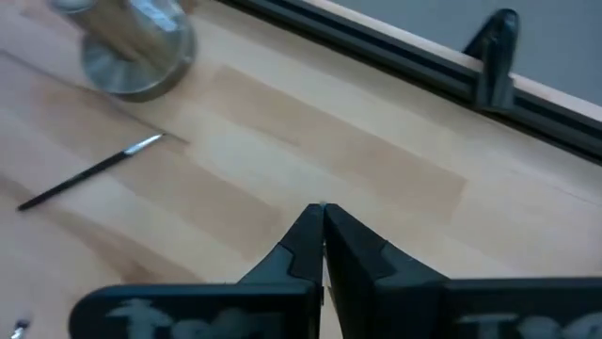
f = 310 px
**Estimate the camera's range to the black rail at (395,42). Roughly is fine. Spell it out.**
twenty-four centimetres

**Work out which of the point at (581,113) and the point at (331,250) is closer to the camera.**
the point at (331,250)

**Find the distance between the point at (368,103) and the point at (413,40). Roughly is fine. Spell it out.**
six centimetres

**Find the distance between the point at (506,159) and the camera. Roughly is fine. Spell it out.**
twenty-three centimetres

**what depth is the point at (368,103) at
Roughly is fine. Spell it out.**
twenty-five centimetres

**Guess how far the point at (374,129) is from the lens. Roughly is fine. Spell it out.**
twenty-five centimetres

